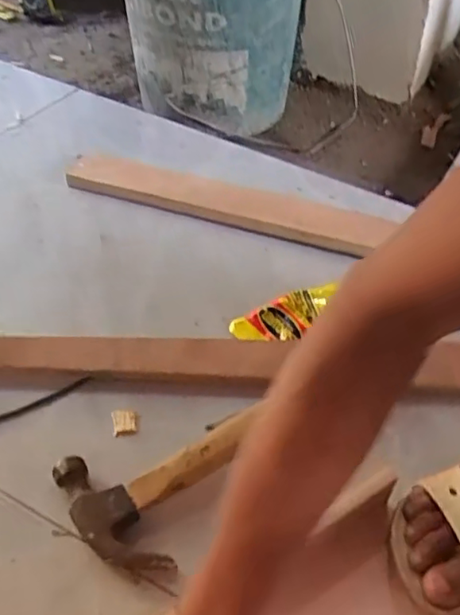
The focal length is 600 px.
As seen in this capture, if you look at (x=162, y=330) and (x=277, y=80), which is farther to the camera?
(x=277, y=80)

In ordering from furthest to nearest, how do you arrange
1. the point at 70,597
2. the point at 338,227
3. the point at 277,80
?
the point at 277,80 → the point at 338,227 → the point at 70,597

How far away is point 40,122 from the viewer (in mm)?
970

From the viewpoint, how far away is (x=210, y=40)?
88.2cm

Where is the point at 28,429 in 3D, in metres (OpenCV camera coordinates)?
(-0.188, 0.115, 0.573)

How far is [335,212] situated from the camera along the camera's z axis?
796 mm

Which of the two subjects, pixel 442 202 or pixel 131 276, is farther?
pixel 131 276

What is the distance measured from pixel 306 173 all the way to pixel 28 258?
16.15 inches

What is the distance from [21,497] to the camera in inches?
20.84

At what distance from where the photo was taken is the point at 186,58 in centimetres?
91.5

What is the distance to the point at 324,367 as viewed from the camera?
314mm

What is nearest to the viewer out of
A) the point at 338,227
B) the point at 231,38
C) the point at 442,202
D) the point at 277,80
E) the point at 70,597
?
the point at 442,202

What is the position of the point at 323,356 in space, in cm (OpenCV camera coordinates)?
(5.0, 2.6, 31.3)

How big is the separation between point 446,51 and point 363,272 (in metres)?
1.014

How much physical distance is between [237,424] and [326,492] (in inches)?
7.73

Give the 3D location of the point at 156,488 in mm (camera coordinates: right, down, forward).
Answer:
(-61, 152, 498)

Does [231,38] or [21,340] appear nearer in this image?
[21,340]

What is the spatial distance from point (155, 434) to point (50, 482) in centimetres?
10.1

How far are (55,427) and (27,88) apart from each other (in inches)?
27.25

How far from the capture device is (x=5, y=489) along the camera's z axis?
1.755 feet

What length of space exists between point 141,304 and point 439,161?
0.579m

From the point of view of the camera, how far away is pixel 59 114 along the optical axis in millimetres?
984

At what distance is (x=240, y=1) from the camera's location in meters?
0.828
